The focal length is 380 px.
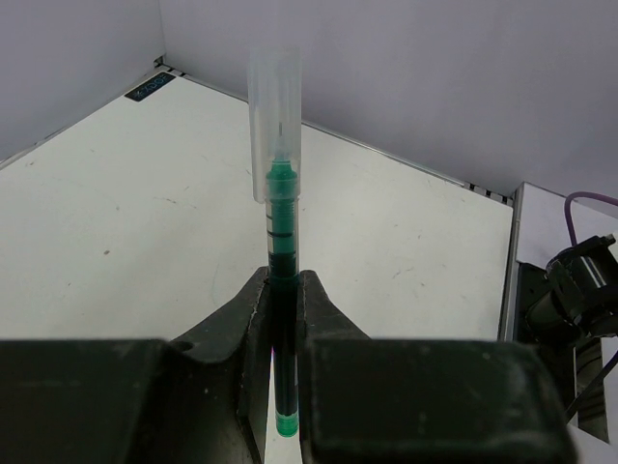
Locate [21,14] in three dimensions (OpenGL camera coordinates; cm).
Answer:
(-38.1, 30.0, -51.2)

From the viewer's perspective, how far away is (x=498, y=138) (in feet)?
2.045

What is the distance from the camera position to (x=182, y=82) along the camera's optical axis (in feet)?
2.374

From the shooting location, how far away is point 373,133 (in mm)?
709

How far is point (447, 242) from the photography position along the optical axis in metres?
0.560

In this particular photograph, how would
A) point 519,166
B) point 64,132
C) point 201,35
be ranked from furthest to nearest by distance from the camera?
point 201,35
point 519,166
point 64,132

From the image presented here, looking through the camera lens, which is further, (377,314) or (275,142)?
(377,314)

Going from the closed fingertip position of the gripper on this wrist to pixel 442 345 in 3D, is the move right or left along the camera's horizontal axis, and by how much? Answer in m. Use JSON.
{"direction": "right", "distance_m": 0.018}

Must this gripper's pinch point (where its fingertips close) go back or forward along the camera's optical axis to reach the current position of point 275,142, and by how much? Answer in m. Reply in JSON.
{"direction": "back", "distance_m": 0.049}

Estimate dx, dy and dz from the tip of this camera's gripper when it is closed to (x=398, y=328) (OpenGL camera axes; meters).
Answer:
(0.123, -0.095, -0.310)

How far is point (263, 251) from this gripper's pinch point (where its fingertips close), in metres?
0.356

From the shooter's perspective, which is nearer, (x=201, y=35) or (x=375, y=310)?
(x=375, y=310)

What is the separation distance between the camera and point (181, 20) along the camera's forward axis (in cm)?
72.0

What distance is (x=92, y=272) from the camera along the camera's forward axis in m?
0.449

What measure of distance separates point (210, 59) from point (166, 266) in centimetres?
47.8

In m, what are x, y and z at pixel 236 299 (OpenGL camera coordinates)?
(-0.019, -0.018, -0.107)

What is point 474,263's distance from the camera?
1.776 ft

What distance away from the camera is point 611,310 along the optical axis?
366 mm

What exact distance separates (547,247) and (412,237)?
0.214 m

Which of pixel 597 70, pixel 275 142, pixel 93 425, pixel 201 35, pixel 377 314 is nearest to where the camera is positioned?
pixel 93 425

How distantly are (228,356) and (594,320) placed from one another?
17.38 inches

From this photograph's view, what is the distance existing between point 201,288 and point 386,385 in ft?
1.464

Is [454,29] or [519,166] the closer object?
[454,29]

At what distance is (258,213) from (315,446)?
0.520 m

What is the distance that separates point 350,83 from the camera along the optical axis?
26.09 inches

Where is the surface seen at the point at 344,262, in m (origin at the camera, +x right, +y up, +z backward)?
(0.057, -0.036, -0.511)
